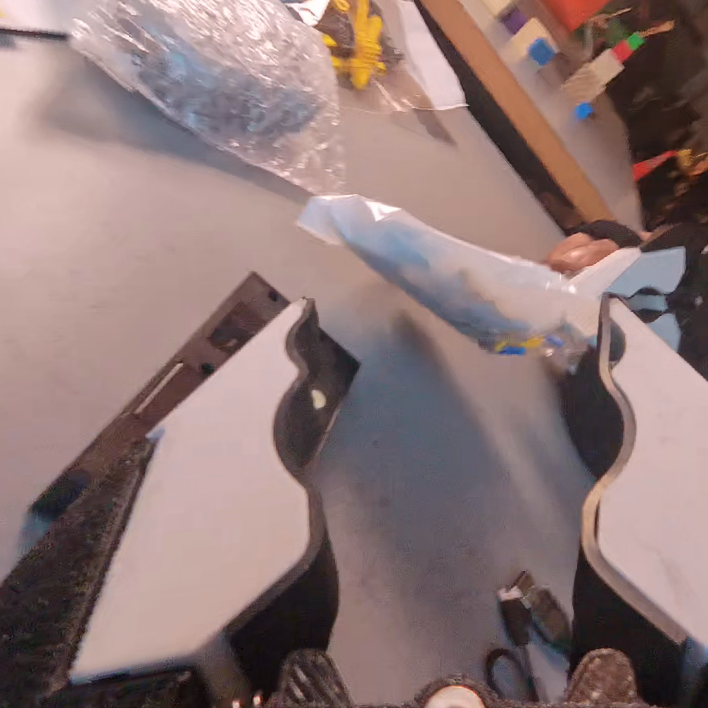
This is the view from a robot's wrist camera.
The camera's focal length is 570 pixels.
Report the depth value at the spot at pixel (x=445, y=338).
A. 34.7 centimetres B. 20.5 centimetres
A. 34.7 centimetres
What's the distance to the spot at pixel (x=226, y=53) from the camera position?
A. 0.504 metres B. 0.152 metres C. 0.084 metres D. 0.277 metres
D. 0.277 metres
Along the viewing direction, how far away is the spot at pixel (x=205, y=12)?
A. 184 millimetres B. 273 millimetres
B. 273 millimetres
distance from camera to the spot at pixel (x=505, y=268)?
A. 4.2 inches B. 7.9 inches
B. 7.9 inches
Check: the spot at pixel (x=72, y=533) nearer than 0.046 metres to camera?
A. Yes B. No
B. No
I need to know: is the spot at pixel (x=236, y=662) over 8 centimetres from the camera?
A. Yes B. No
B. No
